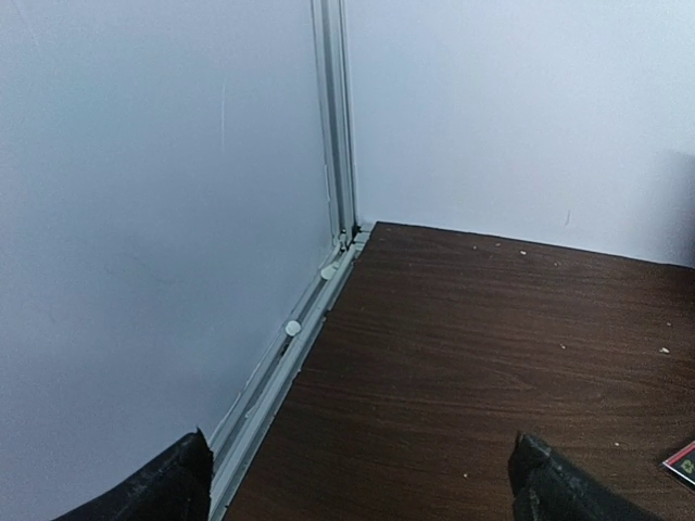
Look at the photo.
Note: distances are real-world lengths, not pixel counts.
<question>How far is the spot at <278, 159> away from the spot at <621, 73>?</question>
<answer>16.3 inches</answer>
<question>How far is the spot at <569, 474> away from the spot at <338, 61>?</question>
<answer>17.8 inches</answer>
<question>How far is the spot at <48, 318> away from the spot at <329, 483>?</question>
<answer>8.1 inches</answer>
<question>Out of the spot at <129, 62> and the spot at <329, 483>, which one is the farther away?</question>
<answer>the spot at <329, 483></answer>
